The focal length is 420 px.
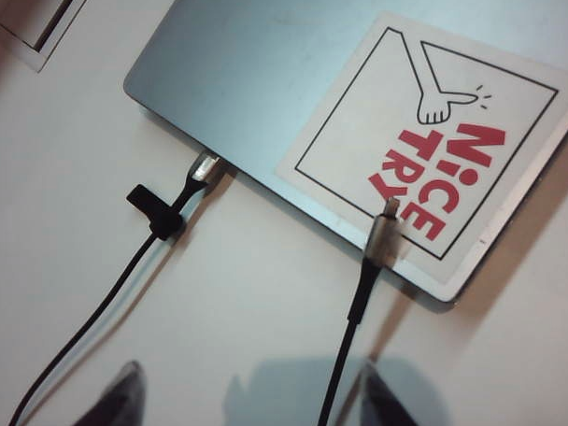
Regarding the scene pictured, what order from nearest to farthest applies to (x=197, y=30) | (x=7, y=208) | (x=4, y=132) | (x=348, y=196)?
(x=348, y=196) < (x=197, y=30) < (x=7, y=208) < (x=4, y=132)

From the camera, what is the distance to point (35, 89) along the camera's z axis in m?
0.34

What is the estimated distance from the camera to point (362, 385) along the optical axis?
17.8cm

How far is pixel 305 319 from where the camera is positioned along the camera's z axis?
0.20m

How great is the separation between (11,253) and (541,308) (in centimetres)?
32.2

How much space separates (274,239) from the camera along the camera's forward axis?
8.44 inches

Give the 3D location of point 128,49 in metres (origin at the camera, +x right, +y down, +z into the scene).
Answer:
(-0.110, -0.116, 0.304)

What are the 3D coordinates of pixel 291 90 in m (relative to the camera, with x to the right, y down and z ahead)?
(0.004, -0.060, 0.208)

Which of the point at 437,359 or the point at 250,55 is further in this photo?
the point at 250,55

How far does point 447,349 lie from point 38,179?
0.956 feet

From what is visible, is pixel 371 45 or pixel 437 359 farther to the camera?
pixel 371 45

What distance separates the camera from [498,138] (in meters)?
0.16

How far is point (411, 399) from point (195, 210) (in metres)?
0.14

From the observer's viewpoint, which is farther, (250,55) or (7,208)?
(7,208)

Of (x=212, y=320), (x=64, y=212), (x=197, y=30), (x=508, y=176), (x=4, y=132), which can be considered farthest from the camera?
(x=4, y=132)

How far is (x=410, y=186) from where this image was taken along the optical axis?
6.71 inches

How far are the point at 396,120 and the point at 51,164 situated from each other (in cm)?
25.0

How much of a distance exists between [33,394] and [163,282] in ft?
0.37

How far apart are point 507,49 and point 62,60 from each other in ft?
1.04

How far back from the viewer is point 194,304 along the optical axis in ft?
0.74

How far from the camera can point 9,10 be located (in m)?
0.40

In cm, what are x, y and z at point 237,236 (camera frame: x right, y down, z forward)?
(-2.5, 1.3, 22.5)

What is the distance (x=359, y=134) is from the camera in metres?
0.19
